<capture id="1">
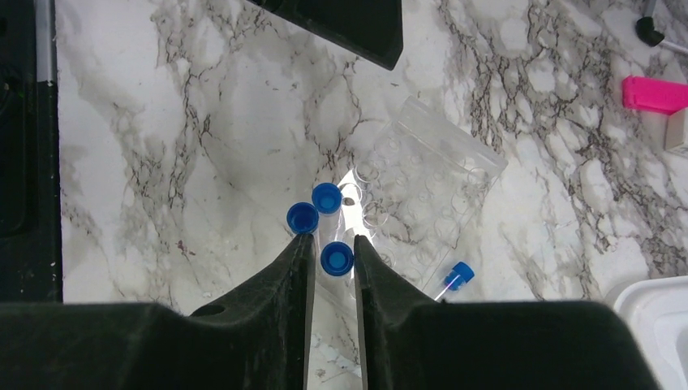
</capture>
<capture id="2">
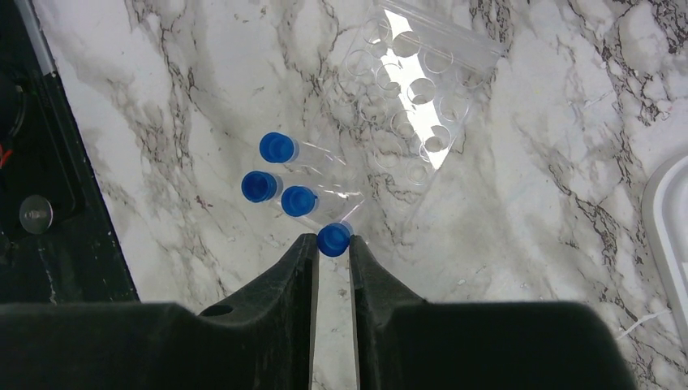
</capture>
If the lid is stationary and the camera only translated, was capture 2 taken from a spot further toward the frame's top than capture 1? no
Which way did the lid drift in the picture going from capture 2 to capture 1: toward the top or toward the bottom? toward the bottom
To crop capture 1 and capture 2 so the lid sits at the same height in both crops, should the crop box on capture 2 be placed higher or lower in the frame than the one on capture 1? higher
